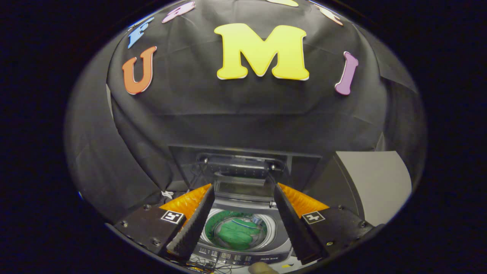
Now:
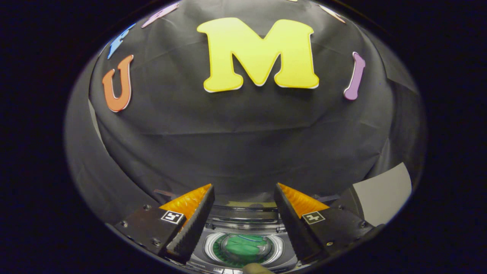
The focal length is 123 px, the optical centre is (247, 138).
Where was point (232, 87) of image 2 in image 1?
[239, 76]
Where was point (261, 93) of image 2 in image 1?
[261, 82]
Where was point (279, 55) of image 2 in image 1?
[276, 53]
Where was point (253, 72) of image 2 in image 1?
[256, 66]
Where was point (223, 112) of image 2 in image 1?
[230, 96]
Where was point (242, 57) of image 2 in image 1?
[248, 54]
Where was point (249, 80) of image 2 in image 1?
[252, 71]
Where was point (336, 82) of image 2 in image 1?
[327, 77]
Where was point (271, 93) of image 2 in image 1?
[269, 82]
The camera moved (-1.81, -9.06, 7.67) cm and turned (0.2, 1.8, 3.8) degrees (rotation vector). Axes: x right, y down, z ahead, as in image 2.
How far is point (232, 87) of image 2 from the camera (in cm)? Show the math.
Same point in image 1: (239, 76)
Lens distortion: too large to triangulate
Estimated depth ≈ 34.1 cm
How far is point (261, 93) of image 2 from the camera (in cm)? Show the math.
Same point in image 1: (261, 82)
Lens distortion: too large to triangulate
Estimated depth ≈ 36.4 cm
